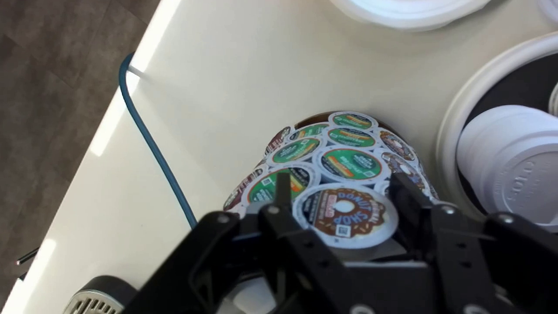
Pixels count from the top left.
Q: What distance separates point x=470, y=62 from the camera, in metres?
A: 0.334
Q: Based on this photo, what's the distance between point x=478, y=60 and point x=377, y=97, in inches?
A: 4.1
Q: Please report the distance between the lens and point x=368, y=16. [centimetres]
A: 32.8
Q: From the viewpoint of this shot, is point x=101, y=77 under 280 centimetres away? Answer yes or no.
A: yes
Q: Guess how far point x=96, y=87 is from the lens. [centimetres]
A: 147.0
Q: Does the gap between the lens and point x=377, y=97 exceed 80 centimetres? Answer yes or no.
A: no
